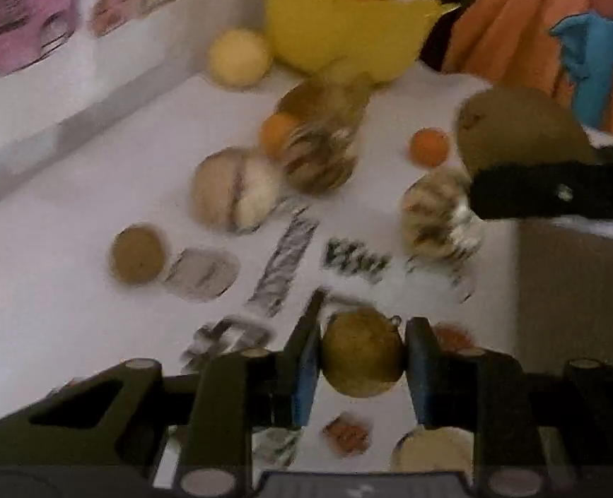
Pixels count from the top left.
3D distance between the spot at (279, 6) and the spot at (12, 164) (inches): 12.4
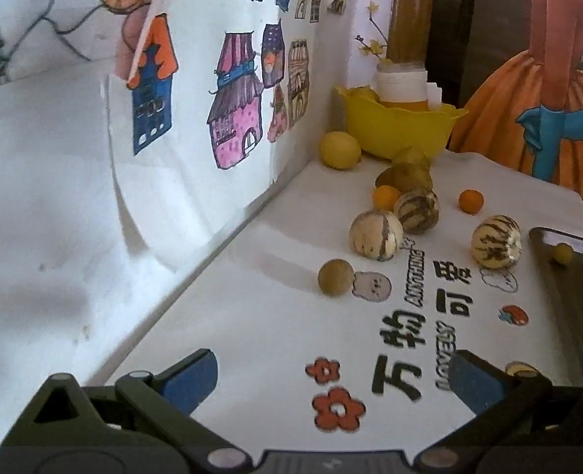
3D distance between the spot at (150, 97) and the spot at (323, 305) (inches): 7.4
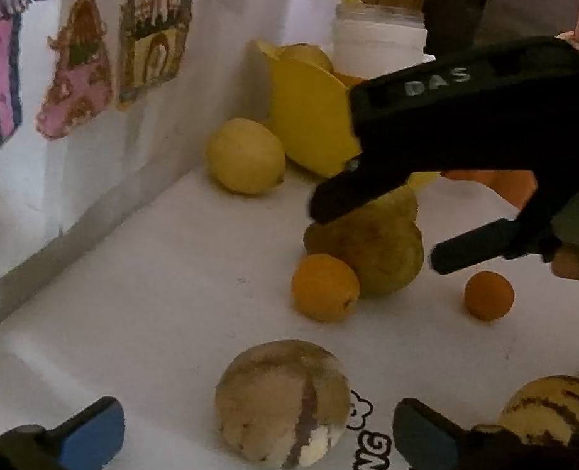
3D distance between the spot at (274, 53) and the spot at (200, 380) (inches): 12.4
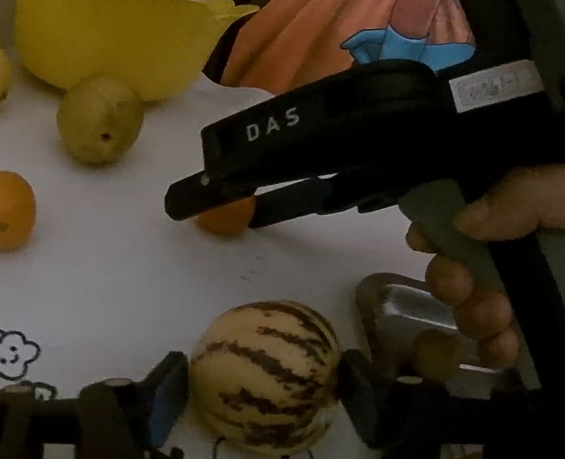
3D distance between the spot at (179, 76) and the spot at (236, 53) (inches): 14.6
